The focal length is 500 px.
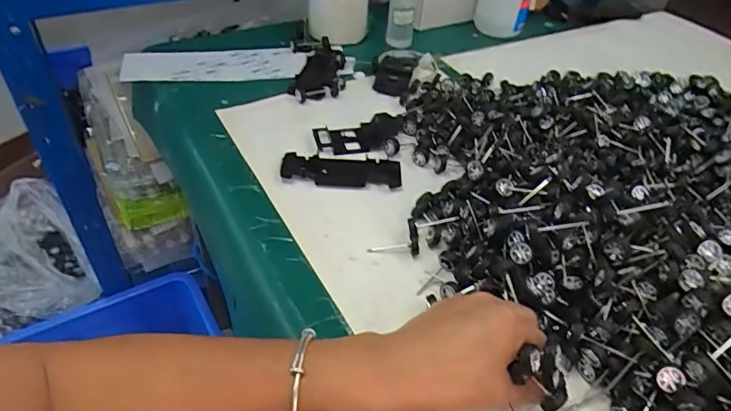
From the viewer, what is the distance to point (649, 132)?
56.0cm

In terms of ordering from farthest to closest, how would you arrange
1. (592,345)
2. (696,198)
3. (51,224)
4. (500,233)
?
(51,224) > (696,198) > (500,233) > (592,345)

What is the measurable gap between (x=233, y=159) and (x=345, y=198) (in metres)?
0.138

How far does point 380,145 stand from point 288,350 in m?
0.305

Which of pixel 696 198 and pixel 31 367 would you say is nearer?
pixel 31 367

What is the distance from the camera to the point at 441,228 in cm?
46.5

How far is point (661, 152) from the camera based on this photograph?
55.2 cm

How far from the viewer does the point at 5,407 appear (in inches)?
10.72

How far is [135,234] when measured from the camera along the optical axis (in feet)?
3.138

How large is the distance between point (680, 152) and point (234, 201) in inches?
19.06

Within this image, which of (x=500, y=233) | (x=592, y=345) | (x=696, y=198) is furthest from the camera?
(x=696, y=198)

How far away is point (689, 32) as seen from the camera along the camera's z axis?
36.67 inches

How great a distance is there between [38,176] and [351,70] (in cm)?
85.0

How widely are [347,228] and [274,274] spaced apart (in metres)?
0.081

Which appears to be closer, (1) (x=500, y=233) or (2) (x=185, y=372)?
(2) (x=185, y=372)

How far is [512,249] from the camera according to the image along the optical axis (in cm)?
41.7

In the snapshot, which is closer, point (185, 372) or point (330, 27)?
point (185, 372)

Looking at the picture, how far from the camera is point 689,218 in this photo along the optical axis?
1.310 feet

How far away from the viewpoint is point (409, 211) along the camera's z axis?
1.608 feet

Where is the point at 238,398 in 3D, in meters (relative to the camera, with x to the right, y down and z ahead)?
(-0.076, 0.115, 0.299)

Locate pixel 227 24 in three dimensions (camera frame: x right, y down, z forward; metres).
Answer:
(-0.291, -0.381, 1.060)

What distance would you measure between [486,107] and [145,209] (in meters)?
0.631

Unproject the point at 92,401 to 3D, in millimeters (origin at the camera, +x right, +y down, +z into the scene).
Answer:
(-159, 114, 292)
